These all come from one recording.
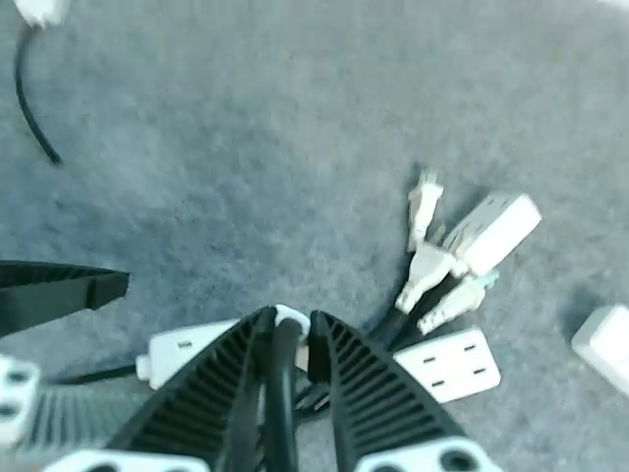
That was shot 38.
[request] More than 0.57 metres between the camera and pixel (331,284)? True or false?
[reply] false
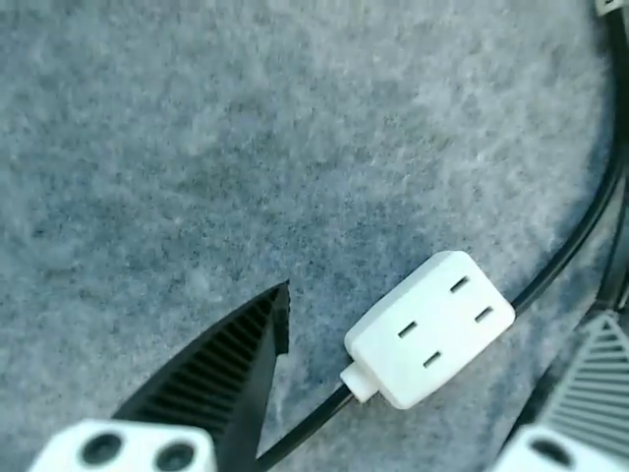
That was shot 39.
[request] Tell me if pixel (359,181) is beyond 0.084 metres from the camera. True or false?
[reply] true
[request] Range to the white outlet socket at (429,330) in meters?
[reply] 0.138
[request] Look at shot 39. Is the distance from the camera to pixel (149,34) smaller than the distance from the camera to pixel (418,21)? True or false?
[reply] false
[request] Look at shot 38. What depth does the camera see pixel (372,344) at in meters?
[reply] 0.112
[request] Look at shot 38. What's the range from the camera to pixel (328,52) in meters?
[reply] 0.334
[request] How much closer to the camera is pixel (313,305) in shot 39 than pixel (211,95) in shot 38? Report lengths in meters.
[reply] 0.149
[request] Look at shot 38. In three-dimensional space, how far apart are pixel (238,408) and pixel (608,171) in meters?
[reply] 0.297
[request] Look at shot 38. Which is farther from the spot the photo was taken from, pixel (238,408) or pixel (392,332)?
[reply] pixel (392,332)
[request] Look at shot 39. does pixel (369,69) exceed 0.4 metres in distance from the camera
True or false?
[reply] false
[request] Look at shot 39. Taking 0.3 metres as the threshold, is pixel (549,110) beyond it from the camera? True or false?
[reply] false
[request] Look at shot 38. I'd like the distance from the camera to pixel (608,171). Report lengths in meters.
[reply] 0.292
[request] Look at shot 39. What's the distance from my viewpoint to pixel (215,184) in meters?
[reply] 0.194
